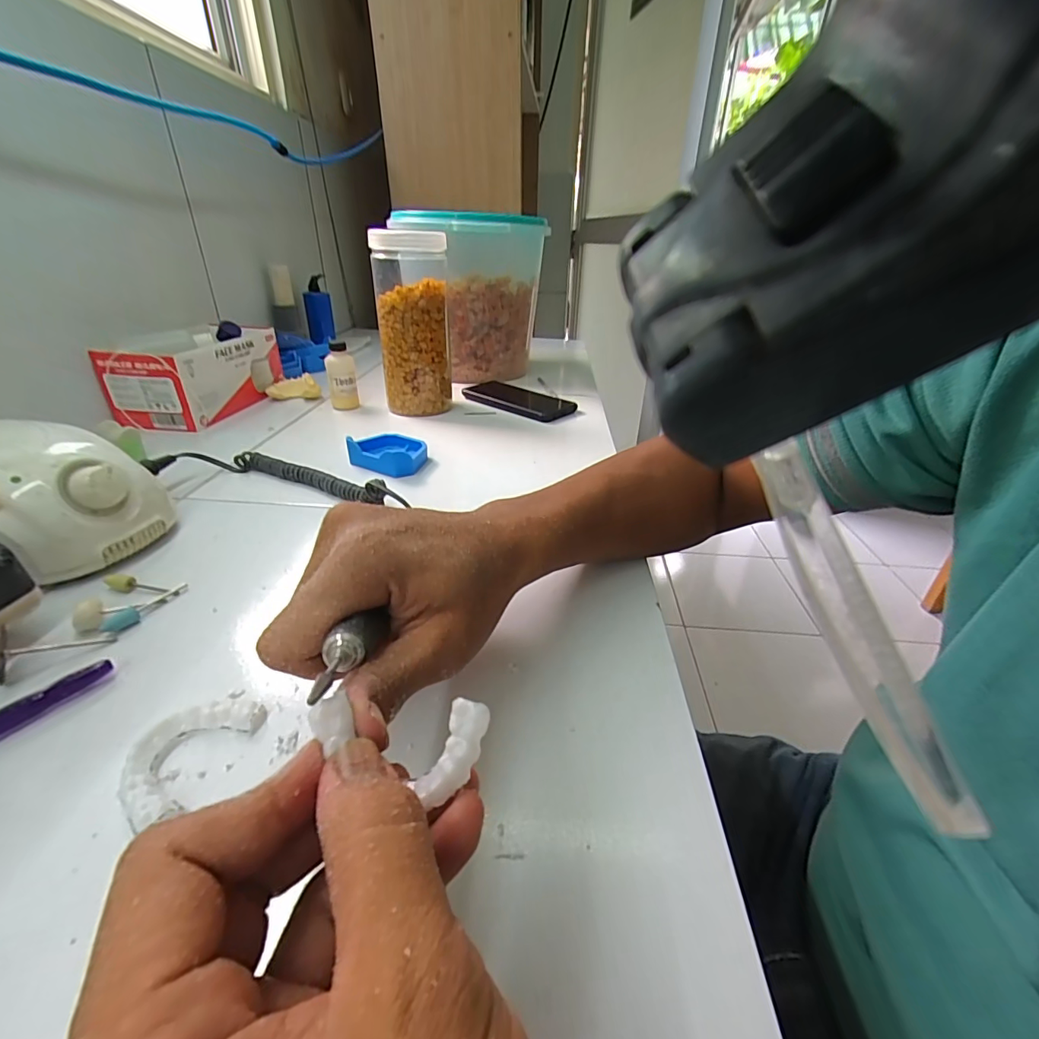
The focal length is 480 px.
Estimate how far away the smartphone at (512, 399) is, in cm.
69.3
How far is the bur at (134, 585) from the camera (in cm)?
31.0
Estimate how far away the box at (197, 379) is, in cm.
62.4
